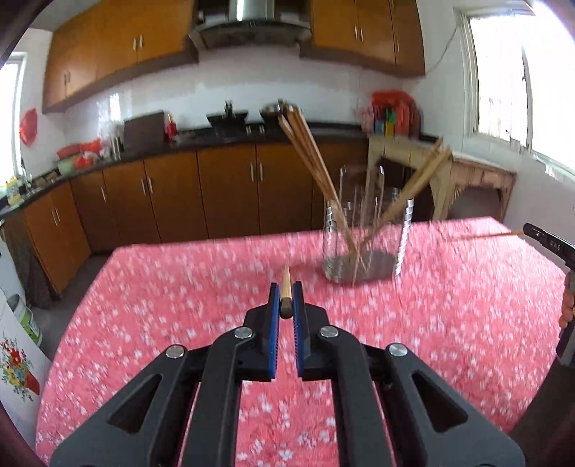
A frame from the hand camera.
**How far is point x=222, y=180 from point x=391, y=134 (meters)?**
~1.47 m

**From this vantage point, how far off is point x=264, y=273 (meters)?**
~0.35 m

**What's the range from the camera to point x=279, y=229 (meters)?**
~1.57 m

